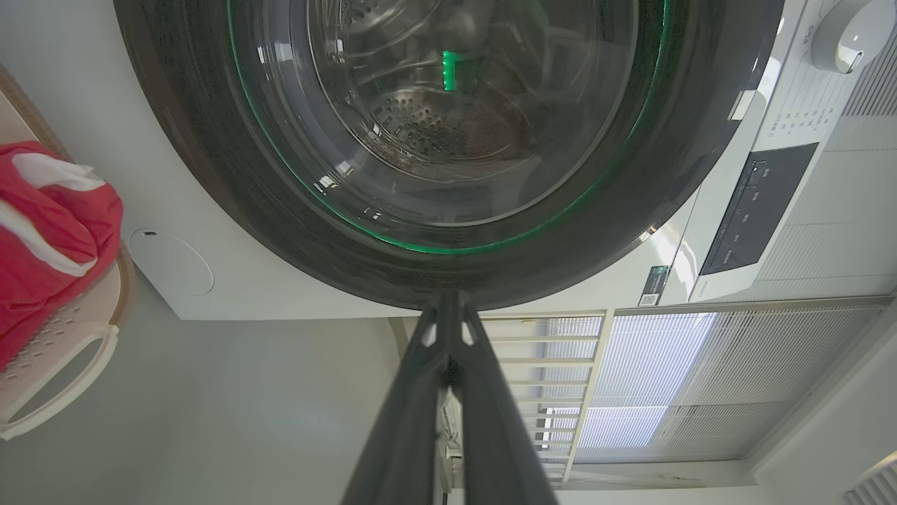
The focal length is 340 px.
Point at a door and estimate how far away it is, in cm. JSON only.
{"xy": [448, 266], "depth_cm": 36.9}
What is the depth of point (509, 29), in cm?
30.5
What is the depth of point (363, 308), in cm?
46.1
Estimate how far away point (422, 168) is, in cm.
36.9
